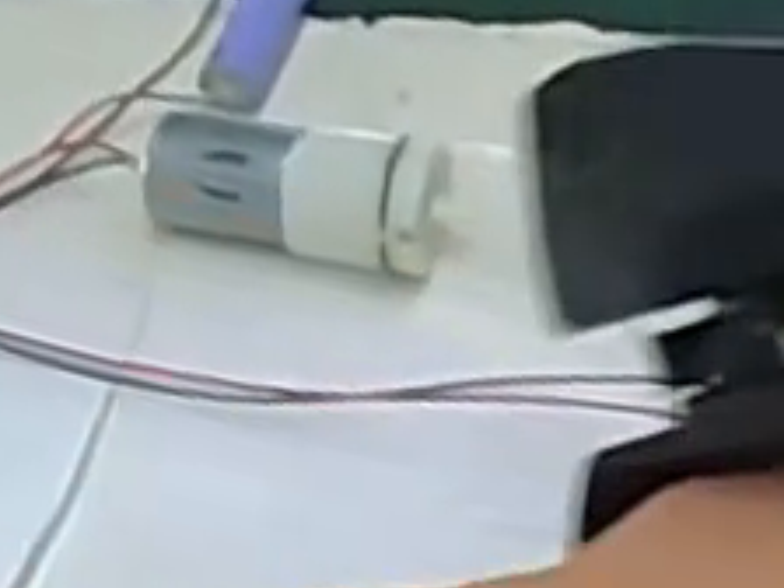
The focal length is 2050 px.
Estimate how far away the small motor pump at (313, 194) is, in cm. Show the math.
Edge pixels: (141, 165), (436, 213)
Real size ≈ 5.9 cm
Size in the image = √((436 − 141)² + (213 − 165)²) = 299 px
Distance from the camera = focal length × real size / size in the image = 2050 × 5.9 / 299 = 40.5 cm
